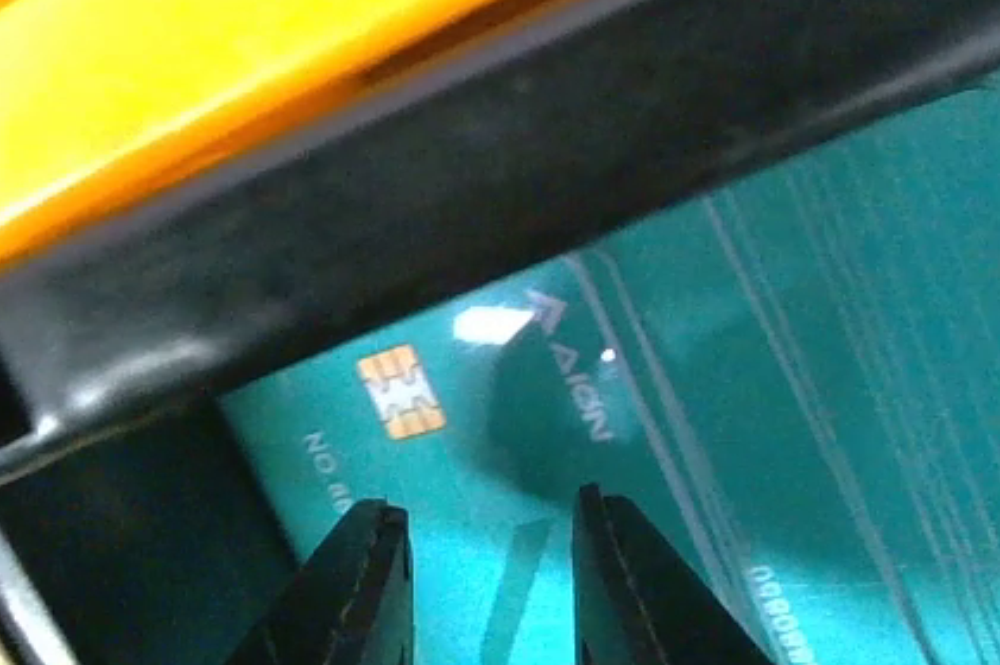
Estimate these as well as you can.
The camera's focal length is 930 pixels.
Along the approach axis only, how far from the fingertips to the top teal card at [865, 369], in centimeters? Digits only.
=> 0.8
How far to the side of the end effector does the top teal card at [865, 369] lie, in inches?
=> right by 1.5
